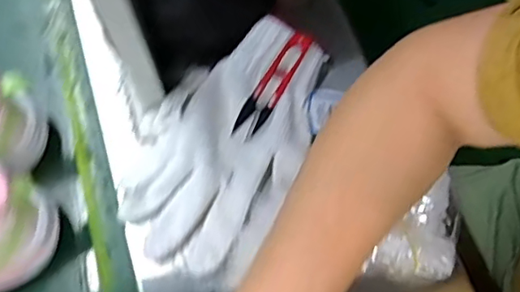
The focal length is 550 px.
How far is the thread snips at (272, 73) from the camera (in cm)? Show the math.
Endpoints: (298, 32), (234, 132)
True span ≈ 10.1 cm
Apparent span = √((298 - 234)² + (132 - 32)²) = 119 px
Depth = focal length · true span / apparent span = 550 · 10.1 / 119 = 46.7 cm
